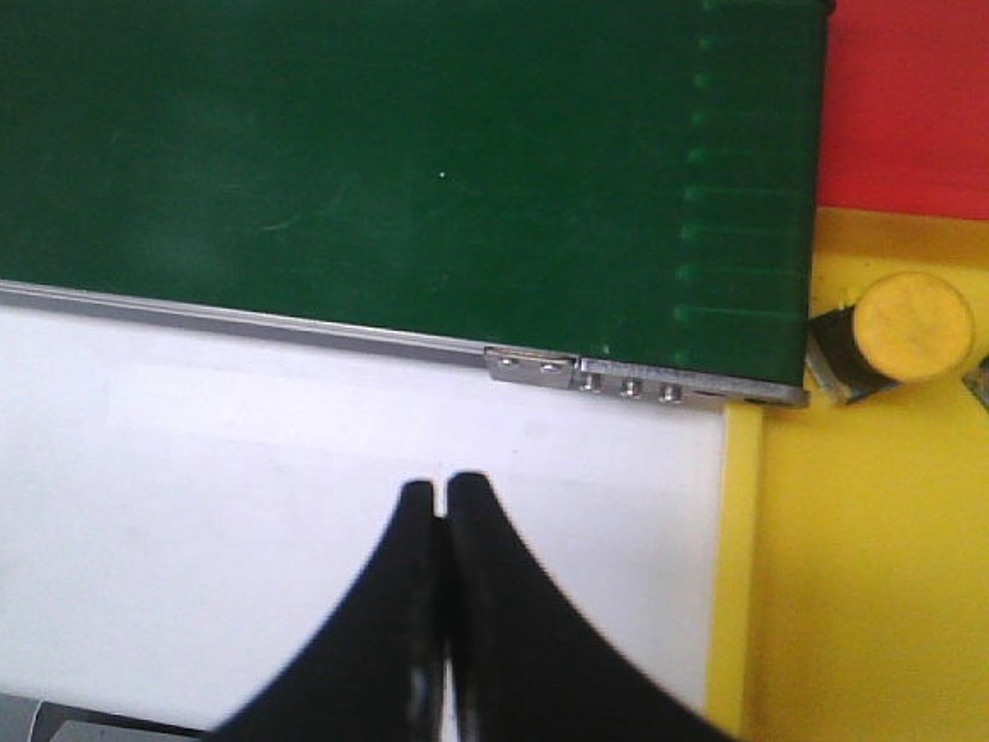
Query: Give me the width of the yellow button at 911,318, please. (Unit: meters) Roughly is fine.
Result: around 0.04 m
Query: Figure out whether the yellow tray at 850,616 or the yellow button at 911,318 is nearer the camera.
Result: the yellow button
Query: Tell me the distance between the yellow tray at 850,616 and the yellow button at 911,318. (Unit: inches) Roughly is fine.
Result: around 5 in
